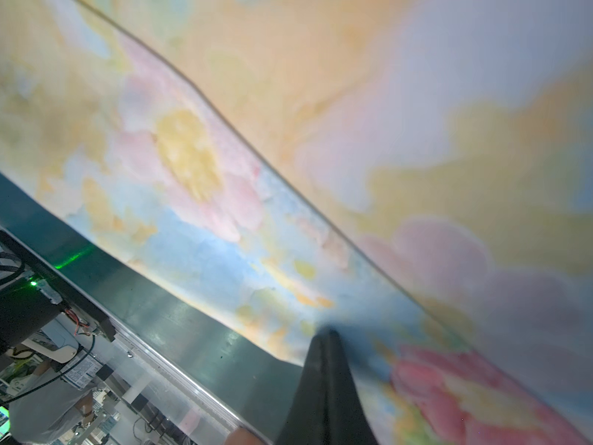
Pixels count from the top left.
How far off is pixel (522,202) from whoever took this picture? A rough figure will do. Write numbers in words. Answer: four centimetres
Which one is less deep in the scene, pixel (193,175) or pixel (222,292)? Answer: pixel (193,175)
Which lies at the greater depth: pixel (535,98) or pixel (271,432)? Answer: pixel (271,432)
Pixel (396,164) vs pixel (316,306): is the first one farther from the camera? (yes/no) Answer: no
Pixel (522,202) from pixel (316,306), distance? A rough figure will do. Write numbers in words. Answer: six centimetres
